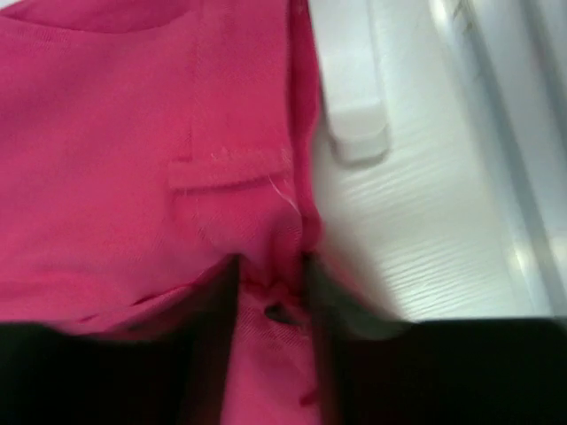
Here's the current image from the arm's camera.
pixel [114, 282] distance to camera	19.0cm
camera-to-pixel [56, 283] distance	19.8cm
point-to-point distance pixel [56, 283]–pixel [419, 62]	23.5cm
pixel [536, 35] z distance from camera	17.6cm
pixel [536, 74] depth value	18.0cm
